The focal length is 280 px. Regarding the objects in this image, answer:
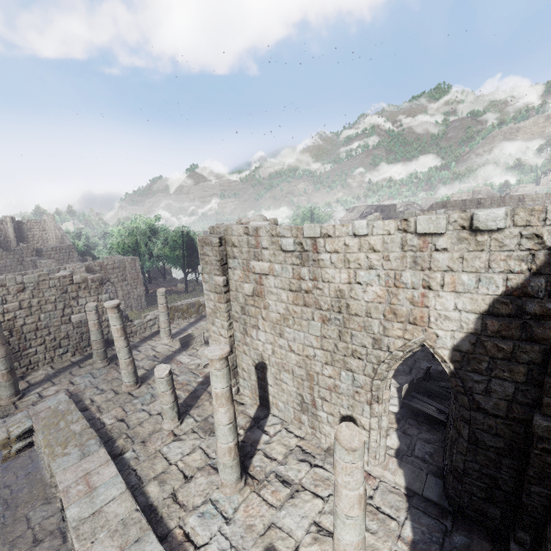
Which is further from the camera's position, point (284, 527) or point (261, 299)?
point (261, 299)

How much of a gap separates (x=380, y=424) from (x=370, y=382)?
1.22 m

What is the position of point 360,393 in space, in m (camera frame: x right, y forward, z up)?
(2.34, 7.62, -3.27)

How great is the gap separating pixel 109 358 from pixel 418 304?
1567 cm

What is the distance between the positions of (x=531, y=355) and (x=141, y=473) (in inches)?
393

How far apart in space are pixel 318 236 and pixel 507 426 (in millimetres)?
5711

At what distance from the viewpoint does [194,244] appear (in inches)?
1401

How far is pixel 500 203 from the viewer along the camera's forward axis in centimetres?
4228

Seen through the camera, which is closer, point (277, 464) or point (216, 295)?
point (277, 464)

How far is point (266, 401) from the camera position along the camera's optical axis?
1044 cm

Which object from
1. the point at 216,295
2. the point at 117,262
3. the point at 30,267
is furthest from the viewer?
the point at 30,267

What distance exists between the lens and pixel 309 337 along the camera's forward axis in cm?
844

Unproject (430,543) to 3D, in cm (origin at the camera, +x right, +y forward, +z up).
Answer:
(332, 589, -573)

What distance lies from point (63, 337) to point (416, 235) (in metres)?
17.7

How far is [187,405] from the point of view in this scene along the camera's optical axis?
1080 centimetres

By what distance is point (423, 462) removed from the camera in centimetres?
782

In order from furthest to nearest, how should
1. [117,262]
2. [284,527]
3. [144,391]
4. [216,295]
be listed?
[117,262]
[144,391]
[216,295]
[284,527]

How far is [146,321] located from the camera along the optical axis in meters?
18.5

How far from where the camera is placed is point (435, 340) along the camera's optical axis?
240 inches

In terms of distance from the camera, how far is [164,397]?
9.38 m

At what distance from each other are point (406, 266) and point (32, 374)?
1767 cm

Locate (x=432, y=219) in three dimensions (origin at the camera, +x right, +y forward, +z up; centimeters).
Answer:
(321, 563, 115)

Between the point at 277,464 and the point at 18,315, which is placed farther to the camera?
the point at 18,315
